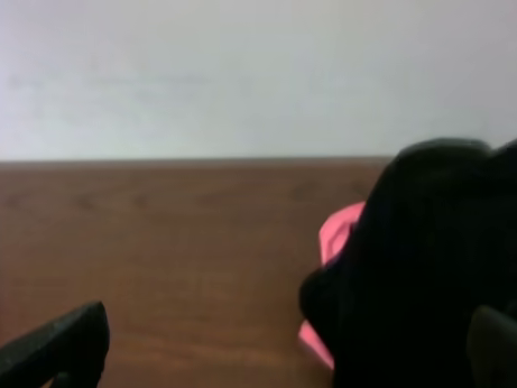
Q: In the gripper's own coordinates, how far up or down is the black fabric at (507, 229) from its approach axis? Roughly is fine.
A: 7cm down
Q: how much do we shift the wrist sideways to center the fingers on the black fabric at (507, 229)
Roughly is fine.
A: 17cm to the right
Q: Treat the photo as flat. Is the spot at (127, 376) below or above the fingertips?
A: below
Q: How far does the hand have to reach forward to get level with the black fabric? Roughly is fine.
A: 18cm
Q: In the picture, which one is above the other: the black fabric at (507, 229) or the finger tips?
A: the black fabric at (507, 229)
